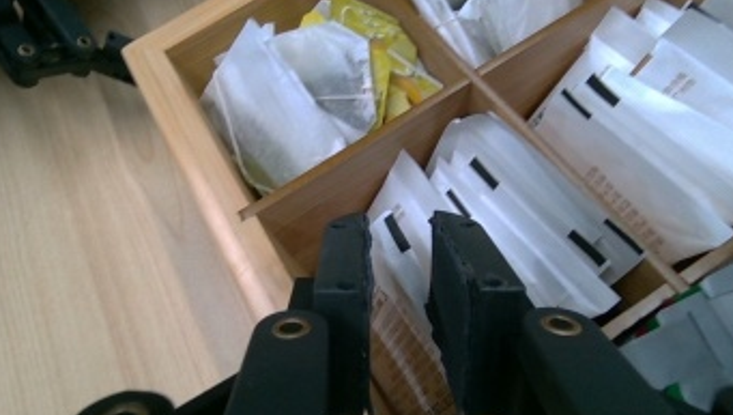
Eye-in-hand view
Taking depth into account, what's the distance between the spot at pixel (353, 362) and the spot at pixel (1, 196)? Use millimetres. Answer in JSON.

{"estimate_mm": 239}

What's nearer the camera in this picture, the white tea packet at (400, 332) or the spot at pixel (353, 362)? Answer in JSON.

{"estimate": "spot at pixel (353, 362)"}

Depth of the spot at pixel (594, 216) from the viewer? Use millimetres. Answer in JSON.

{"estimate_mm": 107}

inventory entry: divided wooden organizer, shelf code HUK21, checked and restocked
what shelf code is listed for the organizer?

the shelf code listed is HUK21.

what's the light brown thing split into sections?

it's a wooden box or tray with divided compartments.

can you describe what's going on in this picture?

a black two-fingered gripper is reaching over a wooden organizer on a light wood surface. the compartments hold lots of flat packets, mostly white, with some yellow ones near the top. part of another black mechanical thing shows in the upper left corner.

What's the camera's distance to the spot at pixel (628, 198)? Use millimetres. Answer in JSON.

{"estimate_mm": 108}

